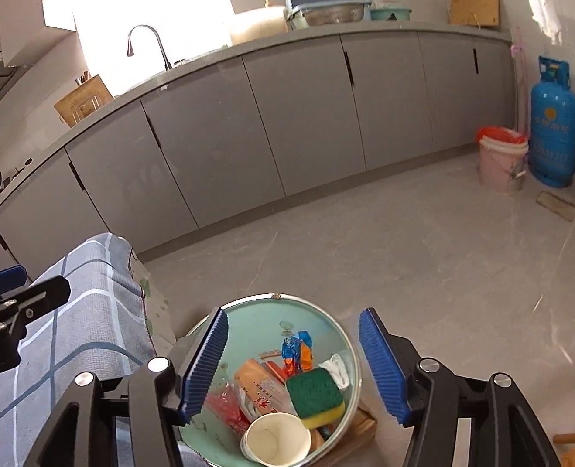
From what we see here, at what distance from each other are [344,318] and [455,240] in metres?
0.501

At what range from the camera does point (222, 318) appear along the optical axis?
0.110 metres

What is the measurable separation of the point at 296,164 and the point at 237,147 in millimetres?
263

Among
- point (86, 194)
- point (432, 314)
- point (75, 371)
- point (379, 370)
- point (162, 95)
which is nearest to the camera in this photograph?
point (379, 370)

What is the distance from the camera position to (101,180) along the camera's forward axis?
37.69 inches

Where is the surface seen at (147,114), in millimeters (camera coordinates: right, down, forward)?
(-547, -473, 881)

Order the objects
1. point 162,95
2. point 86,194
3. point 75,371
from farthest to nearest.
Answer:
point 86,194, point 162,95, point 75,371

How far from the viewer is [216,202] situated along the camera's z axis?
1153 mm

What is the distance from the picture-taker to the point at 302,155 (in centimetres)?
112.2

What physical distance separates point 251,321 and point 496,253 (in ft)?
2.806

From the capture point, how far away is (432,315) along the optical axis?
641 mm

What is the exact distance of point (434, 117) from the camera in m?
1.124

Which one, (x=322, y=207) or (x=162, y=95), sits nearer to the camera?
(x=162, y=95)

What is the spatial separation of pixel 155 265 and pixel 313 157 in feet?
2.970

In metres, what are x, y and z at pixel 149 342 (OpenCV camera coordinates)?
(-0.179, 0.138, 0.295)

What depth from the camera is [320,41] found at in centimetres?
86.1

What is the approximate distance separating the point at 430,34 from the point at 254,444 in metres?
1.515

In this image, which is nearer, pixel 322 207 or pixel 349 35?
pixel 349 35

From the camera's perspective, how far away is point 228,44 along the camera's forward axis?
95.0 centimetres

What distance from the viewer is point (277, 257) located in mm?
1024

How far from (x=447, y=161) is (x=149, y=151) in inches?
58.68

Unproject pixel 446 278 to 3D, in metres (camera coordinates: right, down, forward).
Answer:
(0.492, 0.135, 0.724)

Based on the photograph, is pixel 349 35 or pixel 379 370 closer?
pixel 379 370
